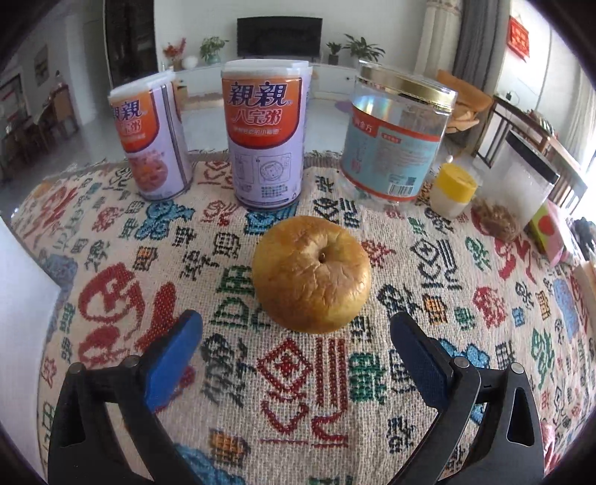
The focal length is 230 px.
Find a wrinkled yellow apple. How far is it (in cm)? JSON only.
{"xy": [312, 274], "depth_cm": 10.0}
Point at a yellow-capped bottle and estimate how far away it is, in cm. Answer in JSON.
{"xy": [452, 190], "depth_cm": 18.2}
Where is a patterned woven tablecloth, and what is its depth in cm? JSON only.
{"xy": [111, 261], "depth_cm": 14.8}
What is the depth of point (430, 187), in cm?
22.7
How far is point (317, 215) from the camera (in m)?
0.188
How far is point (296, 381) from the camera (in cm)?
11.1
